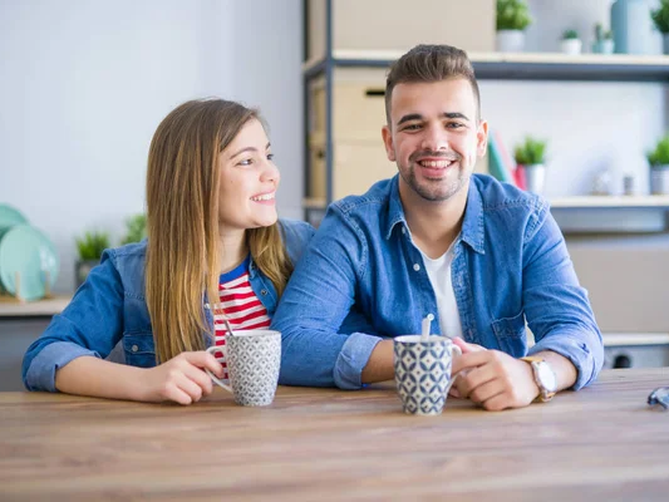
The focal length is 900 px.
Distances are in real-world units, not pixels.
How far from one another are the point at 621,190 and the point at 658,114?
12.9 inches

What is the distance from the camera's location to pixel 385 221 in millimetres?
1717

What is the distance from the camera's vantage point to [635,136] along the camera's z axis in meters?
3.41

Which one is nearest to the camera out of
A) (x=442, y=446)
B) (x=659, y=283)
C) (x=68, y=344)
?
(x=442, y=446)

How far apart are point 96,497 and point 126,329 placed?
0.79 metres

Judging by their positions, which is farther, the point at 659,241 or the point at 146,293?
the point at 659,241

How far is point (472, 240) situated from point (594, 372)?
0.36 m

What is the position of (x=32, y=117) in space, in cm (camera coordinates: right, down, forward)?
(-105, -46, 314)

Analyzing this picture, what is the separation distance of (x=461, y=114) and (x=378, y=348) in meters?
0.50

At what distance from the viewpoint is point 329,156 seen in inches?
114

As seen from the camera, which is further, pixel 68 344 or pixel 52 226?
pixel 52 226

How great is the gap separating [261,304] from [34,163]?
1.76m

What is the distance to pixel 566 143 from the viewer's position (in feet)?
11.0

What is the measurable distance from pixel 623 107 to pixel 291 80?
126 cm

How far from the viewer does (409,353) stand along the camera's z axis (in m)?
1.17

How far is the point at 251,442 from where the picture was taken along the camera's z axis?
1.07 meters

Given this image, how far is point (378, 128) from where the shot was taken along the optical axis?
2.93m

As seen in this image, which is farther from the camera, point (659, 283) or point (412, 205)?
point (659, 283)

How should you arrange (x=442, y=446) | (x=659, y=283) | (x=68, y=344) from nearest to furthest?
(x=442, y=446), (x=68, y=344), (x=659, y=283)

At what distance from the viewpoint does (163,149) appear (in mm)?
1684

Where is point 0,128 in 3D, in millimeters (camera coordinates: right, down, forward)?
(-1153, -423, 3131)

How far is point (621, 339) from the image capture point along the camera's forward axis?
2.91 metres

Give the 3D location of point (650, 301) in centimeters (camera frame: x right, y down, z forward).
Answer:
(103, 17, 293)
